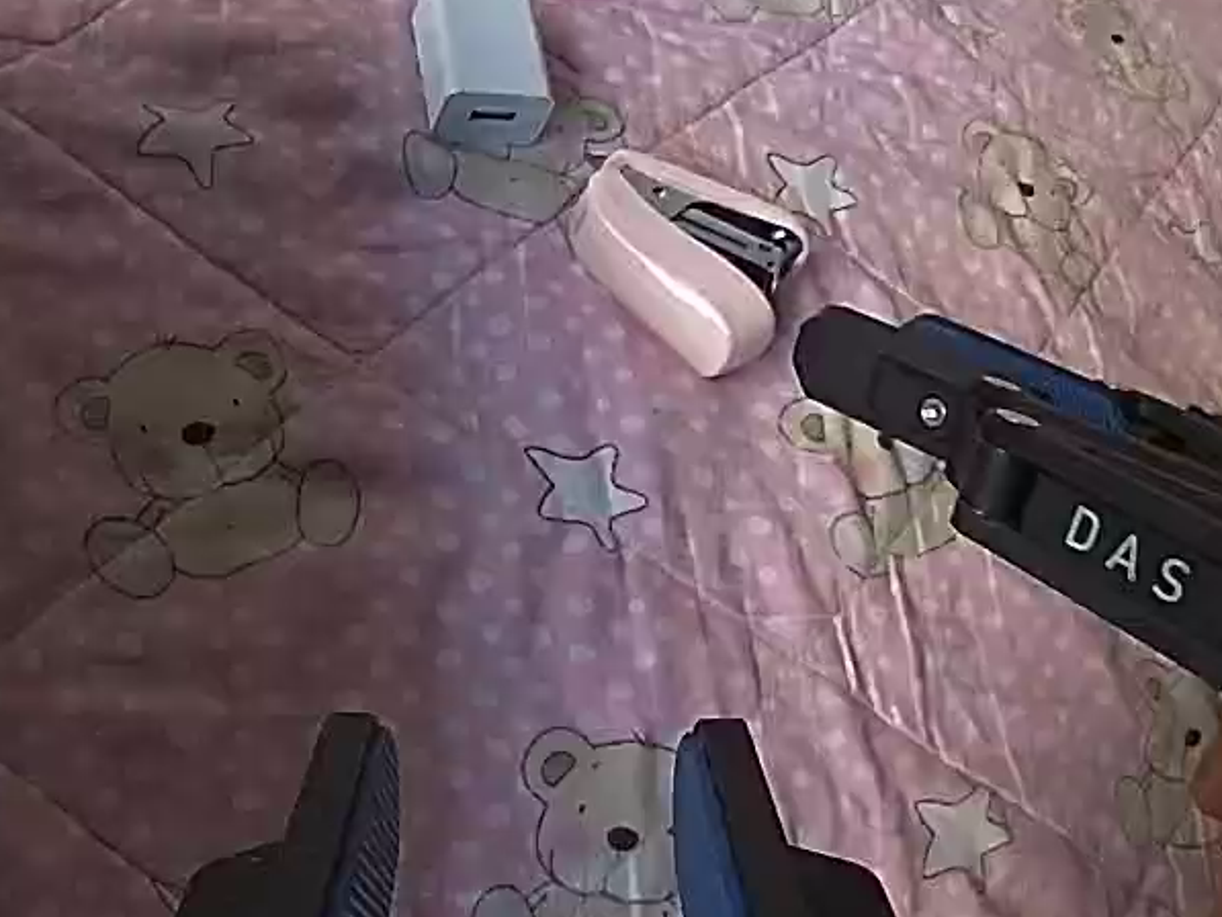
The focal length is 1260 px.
Input: To place the pink stapler at the white charger block @ (479, 56), would a person move it down or up in the picture?
Output: up
Input: To get to the pink stapler in this view, which way must the white charger block @ (479, 56) slide, left or right?
Output: right
Input: From this view, does the pink stapler appear narrower than 4 inches? Return a boolean.
Output: true
